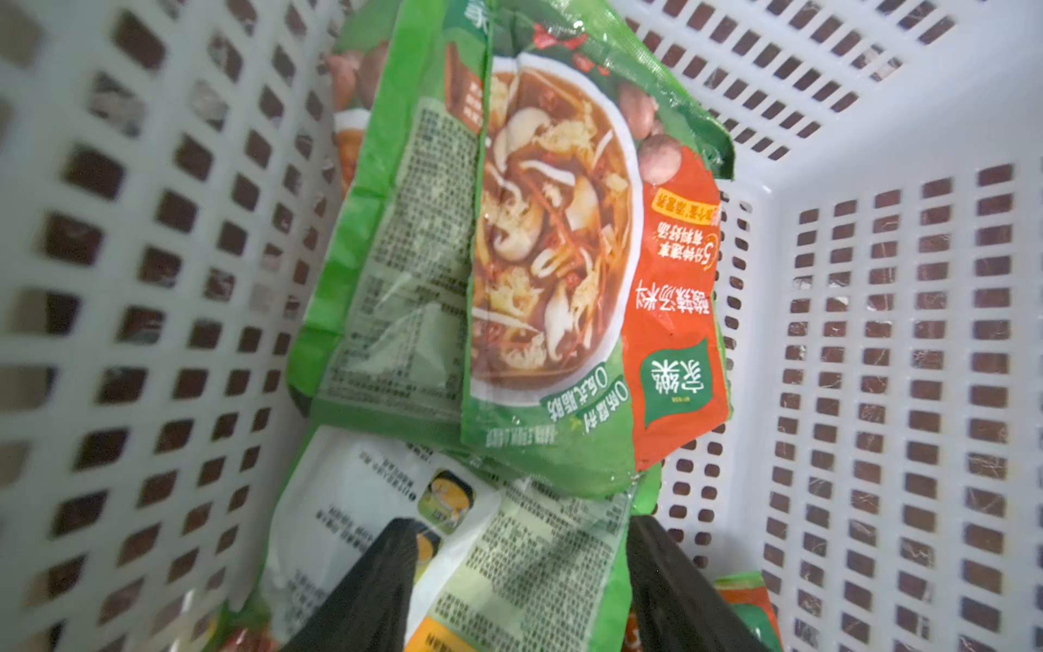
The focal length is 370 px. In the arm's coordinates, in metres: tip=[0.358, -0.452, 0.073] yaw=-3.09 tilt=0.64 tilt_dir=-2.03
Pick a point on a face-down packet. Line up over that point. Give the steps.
Face-down packet: at (469, 543)
Going straight down, the gripper lands at: (488, 487)
Offset right in the image ≈ -0.007 m
Offset up in the image ≈ -0.016 m
Image right, in the arm's axes = (cos(yaw), sin(yaw)) = (cos(-3.09), sin(-3.09)) = (-0.999, -0.052)
Image up, in the arm's axes = (-sin(yaw), cos(yaw)) = (0.052, -0.999)
Move = offset right * image right + offset up * image up = -0.007 * (-0.999, -0.052) + (-0.016) * (0.052, -0.999) = (0.006, 0.016) m
New position = tip + move = (0.358, -0.452) + (0.006, 0.016) = (0.364, -0.436) m
Length of the move = sqrt(0.006^2 + 0.016^2) = 0.017 m
Already lined up (within 0.02 m)? 0.017 < 0.02, so yes
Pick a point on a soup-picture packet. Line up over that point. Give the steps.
Soup-picture packet: at (565, 253)
Going straight down, the gripper lands at: (488, 487)
Offset right in the image ≈ 0.022 m
Offset up in the image ≈ 0.075 m
Image right, in the arm's axes = (cos(yaw), sin(yaw)) = (cos(-3.09), sin(-3.09)) = (-0.999, -0.052)
Image up, in the arm's axes = (-sin(yaw), cos(yaw)) = (0.052, -0.999)
Move = offset right * image right + offset up * image up = 0.022 * (-0.999, -0.052) + 0.075 * (0.052, -0.999) = (-0.018, -0.076) m
New position = tip + move = (0.358, -0.452) + (-0.018, -0.076) = (0.340, -0.528) m
Length of the move = sqrt((-0.018)^2 + (-0.076)^2) = 0.078 m
Already lined up (within 0.02 m)? 0.078 >= 0.02, so no
